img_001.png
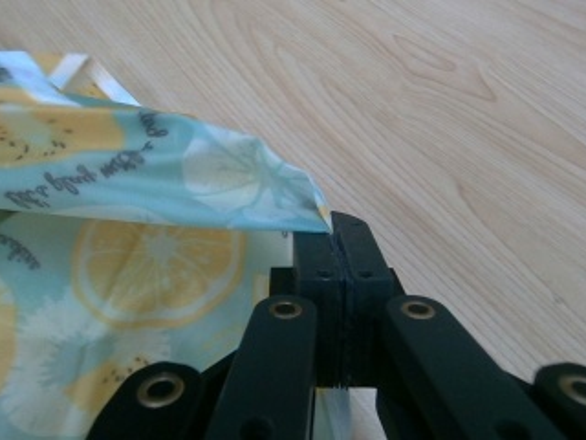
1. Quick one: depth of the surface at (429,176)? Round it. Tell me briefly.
About 0.17 meters.
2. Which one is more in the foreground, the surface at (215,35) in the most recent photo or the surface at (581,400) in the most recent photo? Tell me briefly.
That would be the surface at (581,400) in the most recent photo.
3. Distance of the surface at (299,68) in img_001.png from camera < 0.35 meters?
Yes.
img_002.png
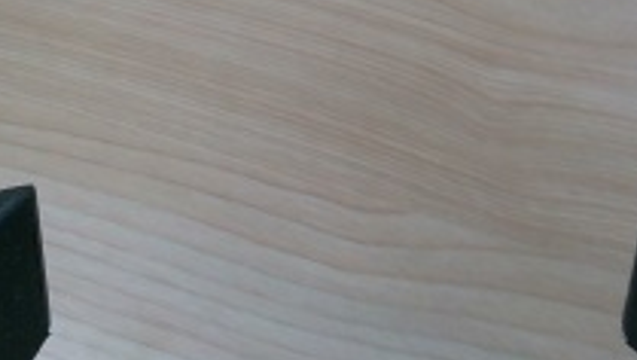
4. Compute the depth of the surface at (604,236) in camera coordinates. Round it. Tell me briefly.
That's 0.18 meters.
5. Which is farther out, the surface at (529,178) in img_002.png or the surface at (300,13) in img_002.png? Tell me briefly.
That's the surface at (300,13) in img_002.png.
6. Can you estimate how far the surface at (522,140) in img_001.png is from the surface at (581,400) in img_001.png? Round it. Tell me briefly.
Close to 0.15 meters.
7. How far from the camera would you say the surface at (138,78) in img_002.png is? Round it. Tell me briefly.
Maybe 0.21 meters.
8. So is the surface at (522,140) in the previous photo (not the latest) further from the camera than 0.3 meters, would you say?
No.
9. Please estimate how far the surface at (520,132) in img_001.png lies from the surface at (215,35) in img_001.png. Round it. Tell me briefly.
It comes to 0.16 meters.
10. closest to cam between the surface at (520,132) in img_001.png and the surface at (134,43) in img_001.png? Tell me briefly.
The surface at (520,132) in img_001.png is the nearer one.
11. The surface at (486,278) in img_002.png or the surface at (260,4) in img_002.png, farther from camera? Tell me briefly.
That would be the surface at (260,4) in img_002.png.
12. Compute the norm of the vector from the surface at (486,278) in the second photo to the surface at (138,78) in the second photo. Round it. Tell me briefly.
That's roughly 0.12 meters.
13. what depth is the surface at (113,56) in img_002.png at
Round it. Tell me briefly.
I'd say 0.21 meters.
